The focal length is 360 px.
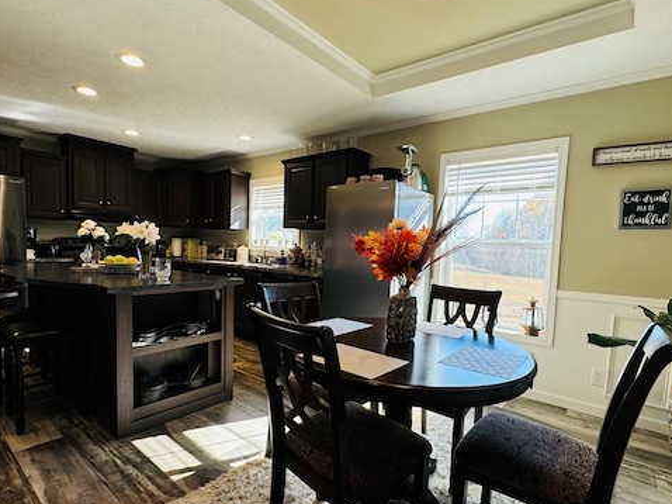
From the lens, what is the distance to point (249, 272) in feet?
14.7

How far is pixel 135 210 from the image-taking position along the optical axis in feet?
17.7

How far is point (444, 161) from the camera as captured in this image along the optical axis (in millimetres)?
3529

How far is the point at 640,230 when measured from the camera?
260 cm

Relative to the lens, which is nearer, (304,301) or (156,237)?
(304,301)

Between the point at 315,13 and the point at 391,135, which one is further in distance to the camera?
the point at 391,135

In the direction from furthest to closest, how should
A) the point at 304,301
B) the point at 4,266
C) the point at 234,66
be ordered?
the point at 4,266
the point at 234,66
the point at 304,301

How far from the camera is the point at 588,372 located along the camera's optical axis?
108 inches

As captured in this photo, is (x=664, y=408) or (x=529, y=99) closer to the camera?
(x=664, y=408)

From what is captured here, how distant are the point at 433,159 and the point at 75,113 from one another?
3.76 metres

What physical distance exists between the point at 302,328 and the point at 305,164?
11.7ft

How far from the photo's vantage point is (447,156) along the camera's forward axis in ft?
11.5

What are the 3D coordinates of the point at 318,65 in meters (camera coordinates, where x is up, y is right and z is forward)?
(1.32, -0.13, 2.65)

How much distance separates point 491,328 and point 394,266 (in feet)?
2.82

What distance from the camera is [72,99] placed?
343 centimetres

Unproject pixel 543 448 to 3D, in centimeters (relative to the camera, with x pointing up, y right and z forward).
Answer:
(-73, 77, 130)

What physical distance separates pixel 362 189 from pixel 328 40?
4.08ft

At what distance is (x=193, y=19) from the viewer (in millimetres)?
2126

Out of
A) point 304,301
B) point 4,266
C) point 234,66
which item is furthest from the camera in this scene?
point 4,266

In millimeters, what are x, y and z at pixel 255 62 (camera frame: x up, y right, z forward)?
(1327, -576, 2622)

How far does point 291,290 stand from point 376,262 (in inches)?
28.0

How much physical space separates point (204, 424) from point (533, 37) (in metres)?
3.31

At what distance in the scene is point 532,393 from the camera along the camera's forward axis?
9.79 feet
